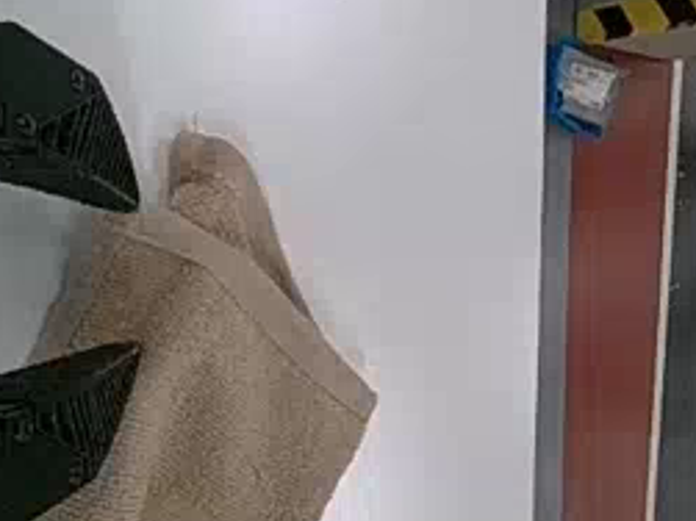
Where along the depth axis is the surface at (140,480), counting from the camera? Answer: 21.2cm
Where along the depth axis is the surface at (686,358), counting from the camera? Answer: 300.0cm
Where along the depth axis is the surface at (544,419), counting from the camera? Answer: 206.1cm
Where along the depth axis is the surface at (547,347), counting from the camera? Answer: 202.5cm
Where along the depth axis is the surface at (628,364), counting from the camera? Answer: 250.8cm
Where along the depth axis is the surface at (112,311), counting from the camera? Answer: 22.2cm
